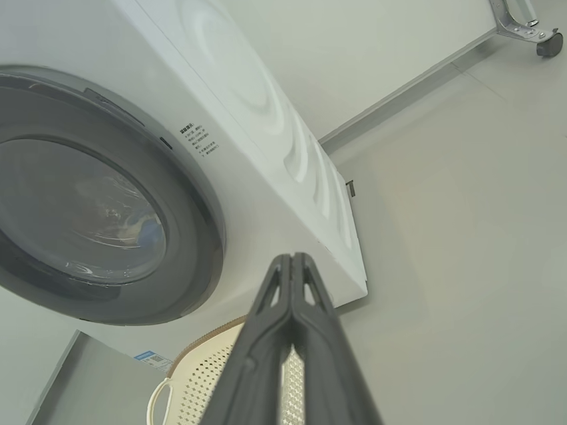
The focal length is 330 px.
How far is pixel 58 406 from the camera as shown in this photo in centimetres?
122.9

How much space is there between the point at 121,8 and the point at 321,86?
785mm

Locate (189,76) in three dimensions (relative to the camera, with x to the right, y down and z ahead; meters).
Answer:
(-0.112, -0.164, 0.407)

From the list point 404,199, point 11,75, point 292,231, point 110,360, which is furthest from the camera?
point 110,360

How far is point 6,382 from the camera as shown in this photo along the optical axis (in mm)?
1161

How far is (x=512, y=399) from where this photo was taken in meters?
0.407

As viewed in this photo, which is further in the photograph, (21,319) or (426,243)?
(21,319)

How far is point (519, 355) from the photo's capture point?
435 millimetres

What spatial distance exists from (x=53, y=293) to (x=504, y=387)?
73.5 cm

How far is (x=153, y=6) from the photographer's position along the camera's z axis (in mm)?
403

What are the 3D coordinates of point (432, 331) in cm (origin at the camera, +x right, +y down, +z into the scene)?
(24.5, 19.6, 53.5)

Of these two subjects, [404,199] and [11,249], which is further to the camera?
[404,199]

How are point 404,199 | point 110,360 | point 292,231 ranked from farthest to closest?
point 110,360
point 404,199
point 292,231

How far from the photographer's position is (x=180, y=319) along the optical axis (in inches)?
27.12

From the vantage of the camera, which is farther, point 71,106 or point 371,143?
point 371,143

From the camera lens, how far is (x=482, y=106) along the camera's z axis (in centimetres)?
84.9

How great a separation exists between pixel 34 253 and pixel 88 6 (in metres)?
0.445

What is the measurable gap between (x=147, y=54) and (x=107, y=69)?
5.2cm

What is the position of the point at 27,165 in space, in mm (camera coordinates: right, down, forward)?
(-384, -71, 507)

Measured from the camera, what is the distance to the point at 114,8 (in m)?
0.346

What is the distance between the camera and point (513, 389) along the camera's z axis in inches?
16.30

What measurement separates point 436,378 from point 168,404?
0.479 metres

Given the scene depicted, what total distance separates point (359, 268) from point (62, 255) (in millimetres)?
547
